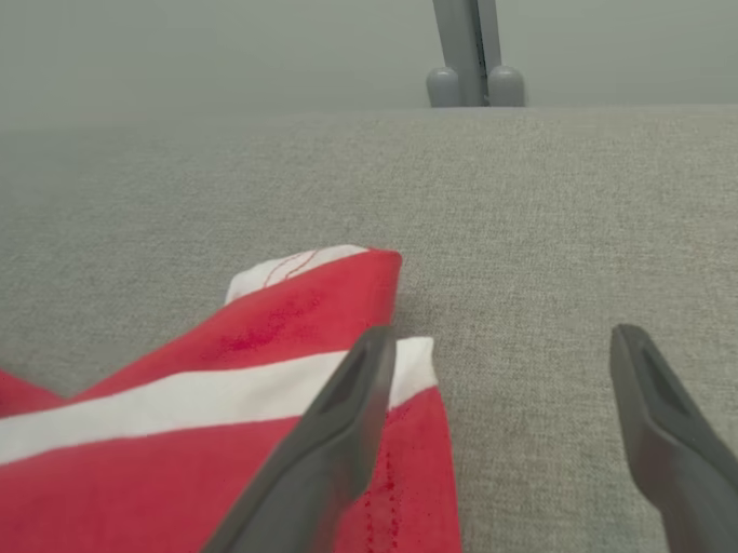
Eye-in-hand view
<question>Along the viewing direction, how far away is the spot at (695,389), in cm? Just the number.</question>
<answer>13.5</answer>
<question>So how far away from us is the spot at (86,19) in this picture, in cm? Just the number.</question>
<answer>71.4</answer>
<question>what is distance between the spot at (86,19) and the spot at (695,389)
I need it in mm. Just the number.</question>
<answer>787</answer>
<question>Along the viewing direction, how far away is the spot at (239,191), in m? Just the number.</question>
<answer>0.270</answer>
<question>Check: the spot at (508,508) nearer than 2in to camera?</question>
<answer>No.</answer>
